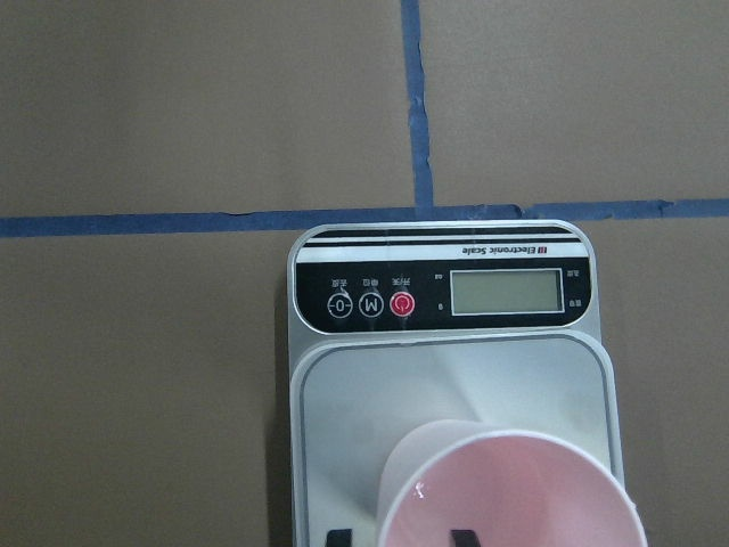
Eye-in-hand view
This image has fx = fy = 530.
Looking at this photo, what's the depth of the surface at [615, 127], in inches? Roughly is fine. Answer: Roughly 11 inches.
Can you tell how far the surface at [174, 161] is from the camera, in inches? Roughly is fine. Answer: Roughly 11 inches from the viewpoint.
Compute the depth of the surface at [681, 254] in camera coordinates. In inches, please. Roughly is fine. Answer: Looks like 11 inches.
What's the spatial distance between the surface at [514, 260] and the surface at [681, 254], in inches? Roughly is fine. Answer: Roughly 4 inches.
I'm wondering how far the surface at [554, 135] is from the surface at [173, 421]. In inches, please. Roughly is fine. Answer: My estimate is 10 inches.
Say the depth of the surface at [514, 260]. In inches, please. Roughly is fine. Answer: Roughly 10 inches from the viewpoint.
